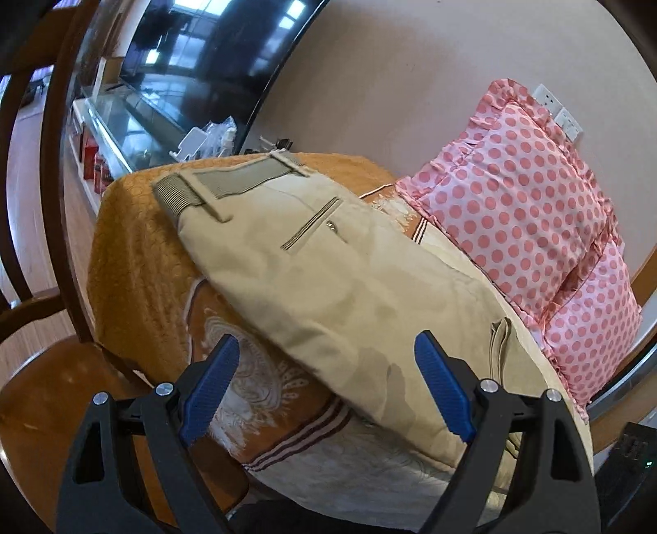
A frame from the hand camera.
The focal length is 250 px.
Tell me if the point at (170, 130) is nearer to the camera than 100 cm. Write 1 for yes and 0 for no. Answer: 1
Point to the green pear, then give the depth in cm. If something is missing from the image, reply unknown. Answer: unknown
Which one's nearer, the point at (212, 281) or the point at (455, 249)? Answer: point at (212, 281)
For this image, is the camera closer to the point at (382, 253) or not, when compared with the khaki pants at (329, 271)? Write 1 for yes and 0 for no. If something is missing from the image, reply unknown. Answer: 0
